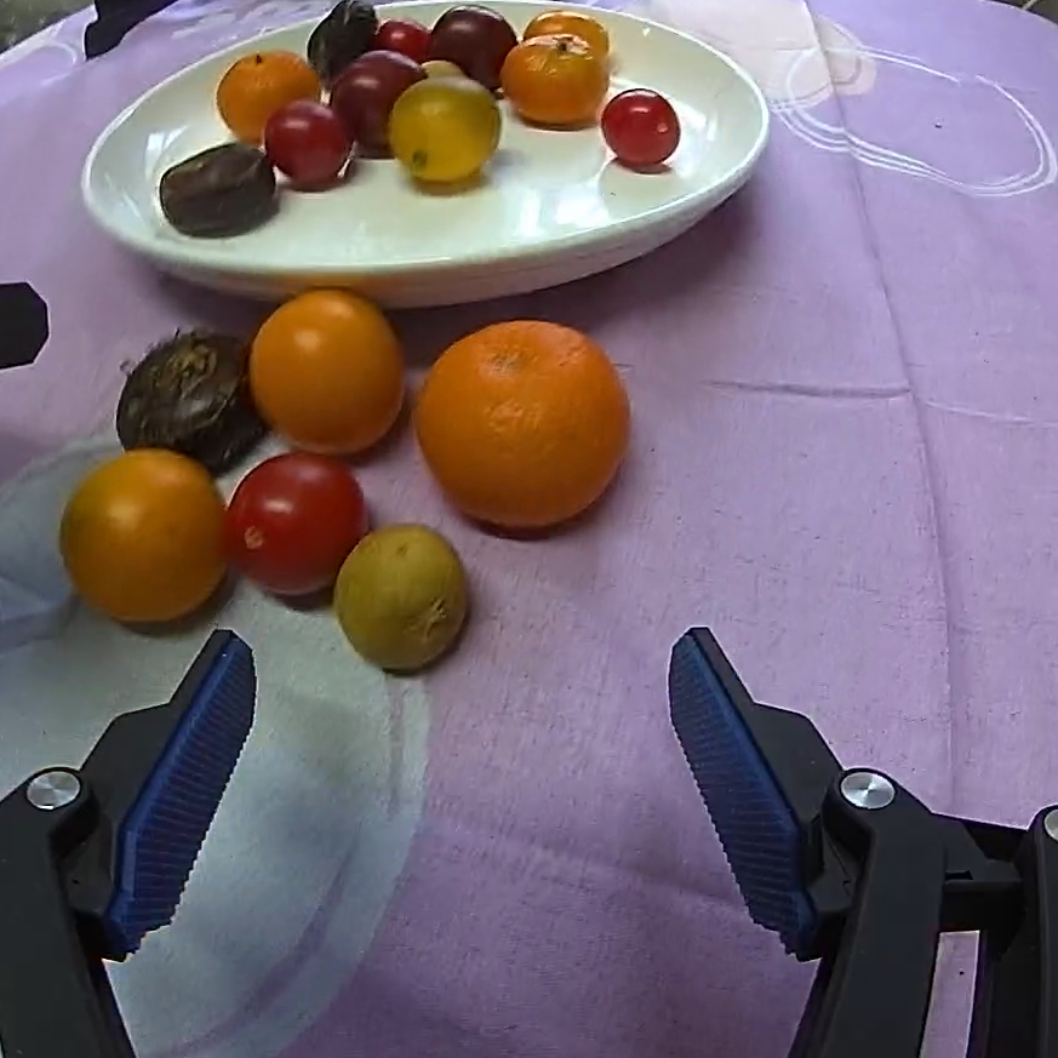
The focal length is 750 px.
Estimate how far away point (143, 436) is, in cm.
17.3
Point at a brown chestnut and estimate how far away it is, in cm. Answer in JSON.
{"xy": [188, 400], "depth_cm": 17.6}
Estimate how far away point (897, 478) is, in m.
0.165
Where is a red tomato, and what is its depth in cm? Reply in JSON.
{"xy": [296, 521], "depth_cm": 14.5}
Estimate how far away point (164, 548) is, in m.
0.142
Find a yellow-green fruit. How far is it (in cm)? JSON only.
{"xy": [401, 594], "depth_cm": 13.5}
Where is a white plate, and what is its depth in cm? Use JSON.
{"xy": [411, 279], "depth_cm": 17.5}
